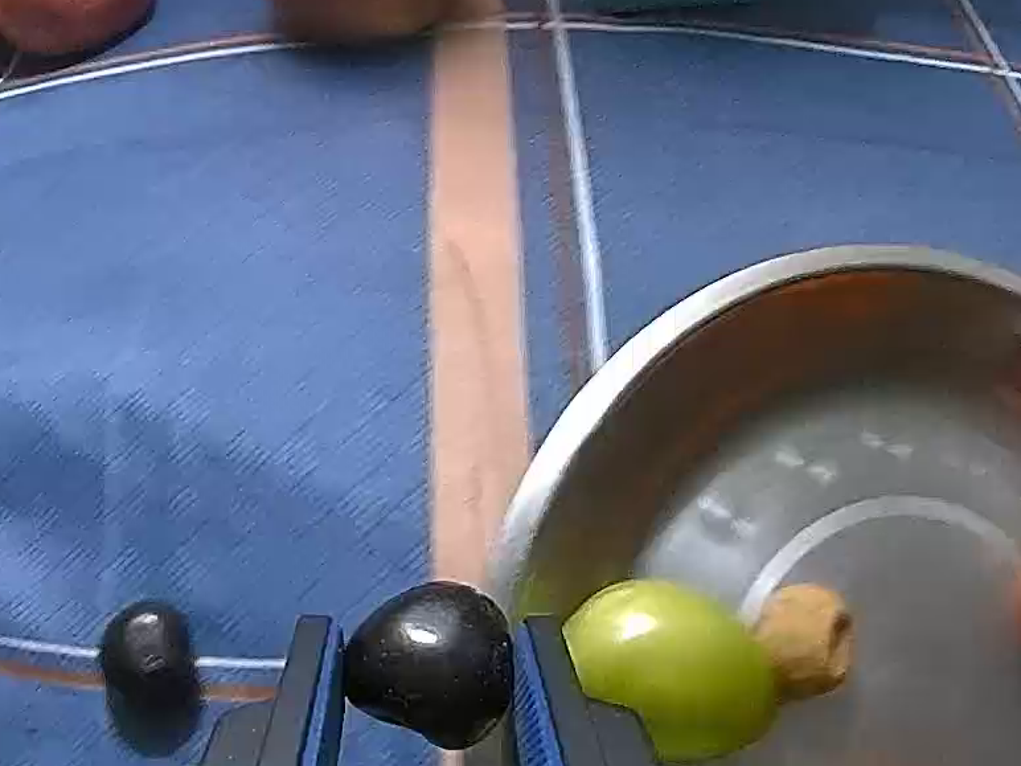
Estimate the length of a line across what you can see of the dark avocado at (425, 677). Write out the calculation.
Actual size: about 2.4 cm
Endpoints: (403, 728), (467, 585)
Apparent size = sqrt((467 - 403)^2 + (728 - 585)^2) = 157 px
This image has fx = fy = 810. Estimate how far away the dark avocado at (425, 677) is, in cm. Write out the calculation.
Distance from the camera = focal length * actual size / apparent size = 810 * 2.4 / 157 = 12.4 cm
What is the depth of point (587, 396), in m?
0.18
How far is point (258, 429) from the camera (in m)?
0.22
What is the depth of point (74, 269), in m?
0.25
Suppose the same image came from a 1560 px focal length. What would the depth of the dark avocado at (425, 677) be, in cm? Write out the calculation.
Distance from the camera = focal length * actual size / apparent size = 1560 * 2.4 / 157 = 23.8 cm
